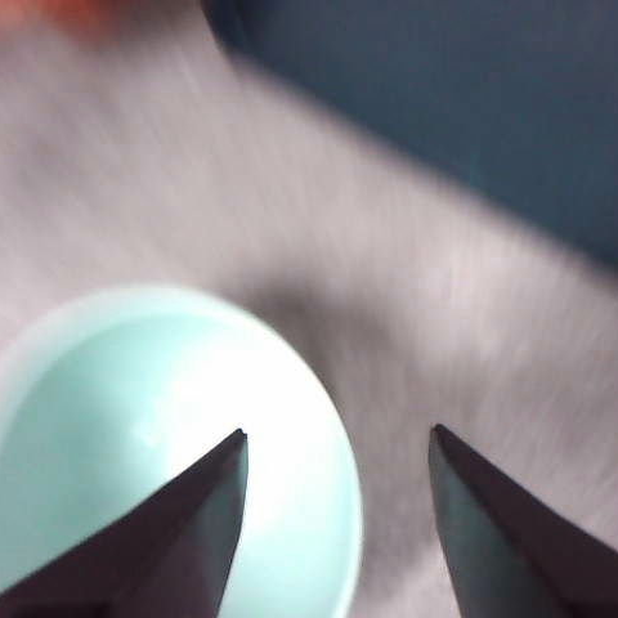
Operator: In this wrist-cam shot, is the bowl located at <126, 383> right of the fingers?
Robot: No.
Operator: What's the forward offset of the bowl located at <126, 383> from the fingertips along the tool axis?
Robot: Roughly 7.8 cm.
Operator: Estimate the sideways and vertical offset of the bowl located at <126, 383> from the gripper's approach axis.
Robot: Left: 7.5 cm; down: 2.7 cm.
